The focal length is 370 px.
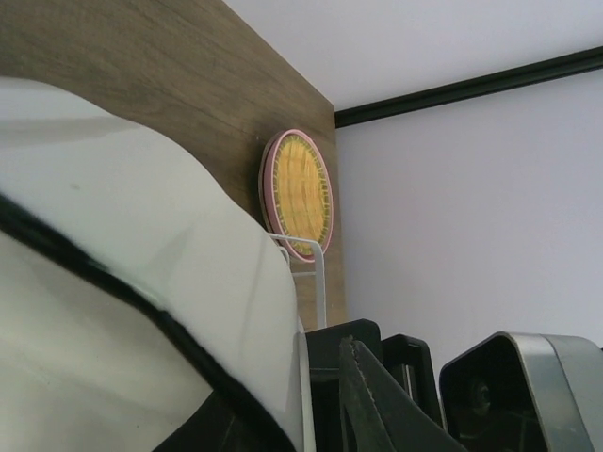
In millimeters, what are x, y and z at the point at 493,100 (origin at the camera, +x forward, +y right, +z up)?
(725, 372, 256)

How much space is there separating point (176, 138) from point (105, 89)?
83mm

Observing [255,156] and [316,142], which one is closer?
[255,156]

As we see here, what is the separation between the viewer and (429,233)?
2.484 ft

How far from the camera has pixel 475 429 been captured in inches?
3.95

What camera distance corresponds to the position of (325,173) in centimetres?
63.4

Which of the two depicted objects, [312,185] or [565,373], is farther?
[312,185]

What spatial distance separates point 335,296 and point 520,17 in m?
0.55

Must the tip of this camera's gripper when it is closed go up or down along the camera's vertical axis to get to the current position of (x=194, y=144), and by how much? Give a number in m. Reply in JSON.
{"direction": "up", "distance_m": 0.129}

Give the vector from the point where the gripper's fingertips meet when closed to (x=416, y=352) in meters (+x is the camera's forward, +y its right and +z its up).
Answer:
(0.055, 0.045, -0.016)

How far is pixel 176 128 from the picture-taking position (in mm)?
386

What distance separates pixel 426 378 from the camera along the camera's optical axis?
5.67 inches

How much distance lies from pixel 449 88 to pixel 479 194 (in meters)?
0.22

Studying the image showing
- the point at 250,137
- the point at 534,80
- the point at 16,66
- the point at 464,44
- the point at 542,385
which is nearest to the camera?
the point at 542,385

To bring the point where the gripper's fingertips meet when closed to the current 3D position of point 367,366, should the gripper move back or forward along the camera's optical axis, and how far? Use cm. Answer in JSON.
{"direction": "back", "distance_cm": 2.0}

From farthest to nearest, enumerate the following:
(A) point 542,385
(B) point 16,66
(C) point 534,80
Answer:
(C) point 534,80, (B) point 16,66, (A) point 542,385

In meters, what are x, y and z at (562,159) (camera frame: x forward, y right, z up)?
(0.668, 0.470, 0.127)

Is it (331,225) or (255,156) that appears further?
(331,225)

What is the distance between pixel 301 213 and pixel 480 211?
0.38 metres

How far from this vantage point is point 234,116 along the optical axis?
0.48 metres

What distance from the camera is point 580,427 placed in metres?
0.08

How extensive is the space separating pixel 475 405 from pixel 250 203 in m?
0.42

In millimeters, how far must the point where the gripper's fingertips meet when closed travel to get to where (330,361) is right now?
44

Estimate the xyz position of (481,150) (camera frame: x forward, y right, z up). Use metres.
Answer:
(0.728, 0.350, 0.157)

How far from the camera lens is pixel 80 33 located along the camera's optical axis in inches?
11.81

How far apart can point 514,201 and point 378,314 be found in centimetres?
35.1

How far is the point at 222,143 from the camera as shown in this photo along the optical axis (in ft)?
1.49
